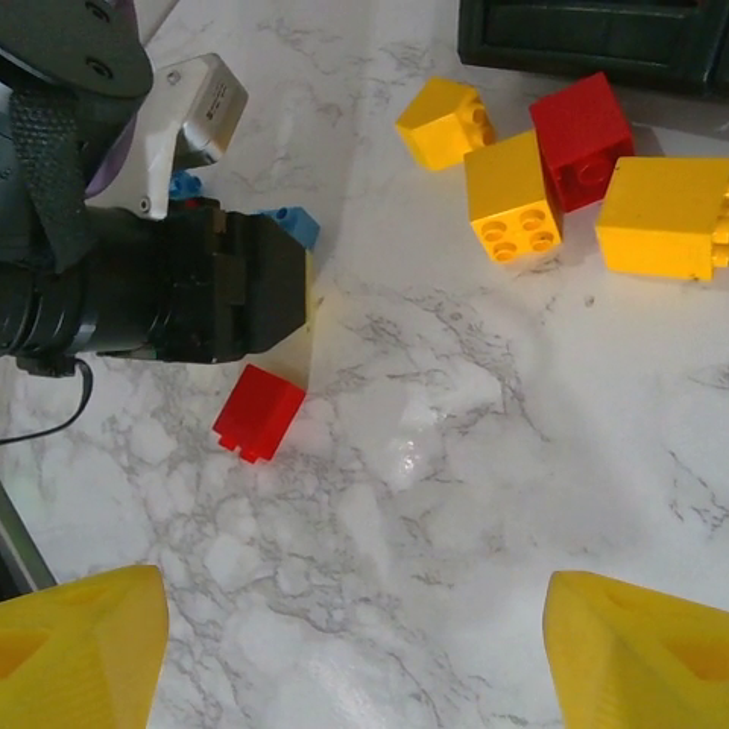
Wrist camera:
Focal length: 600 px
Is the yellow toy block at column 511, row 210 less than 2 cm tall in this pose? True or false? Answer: False
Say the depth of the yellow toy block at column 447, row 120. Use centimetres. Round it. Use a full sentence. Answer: The yellow toy block at column 447, row 120 has a depth from the camera of 28 cm.
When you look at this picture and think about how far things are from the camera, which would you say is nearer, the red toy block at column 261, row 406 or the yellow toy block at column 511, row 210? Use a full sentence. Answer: Of the red toy block at column 261, row 406 and the yellow toy block at column 511, row 210, the one in front from the camera's view is the yellow toy block.
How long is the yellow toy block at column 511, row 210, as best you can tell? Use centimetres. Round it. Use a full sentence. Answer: Measured along its longest side, the yellow toy block at column 511, row 210 is about 5 cm.
